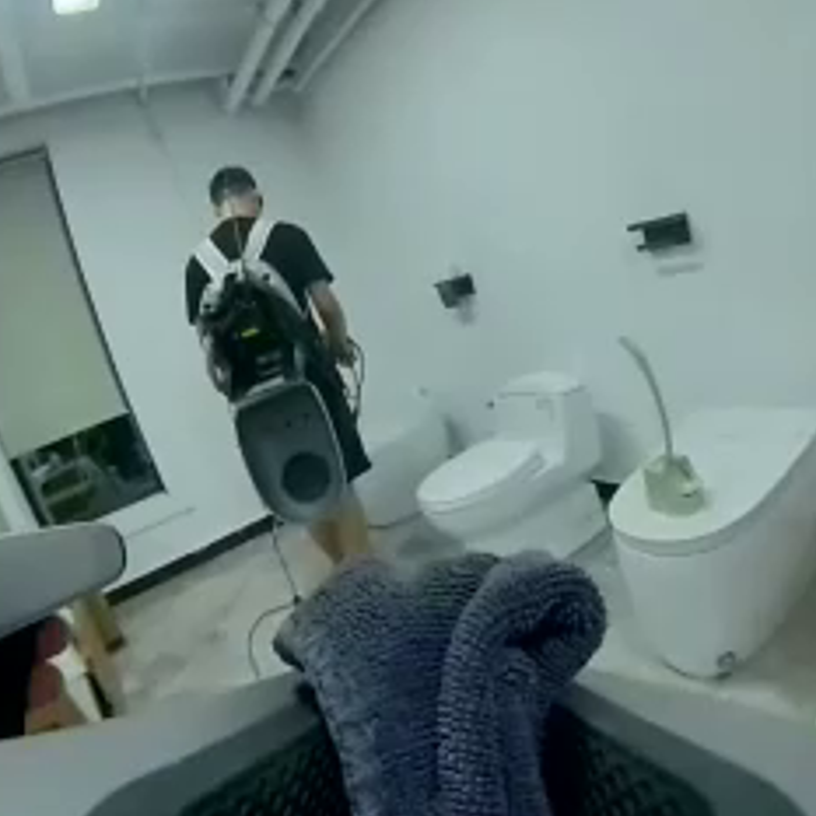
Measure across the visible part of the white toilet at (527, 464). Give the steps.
Physical size ≈ 58.2 cm
Opposite edges: (443, 464), (597, 464)
Apparent size = 597 − 443 = 154 px
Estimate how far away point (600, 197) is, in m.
1.771
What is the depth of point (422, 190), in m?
2.530
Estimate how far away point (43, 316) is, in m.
2.486
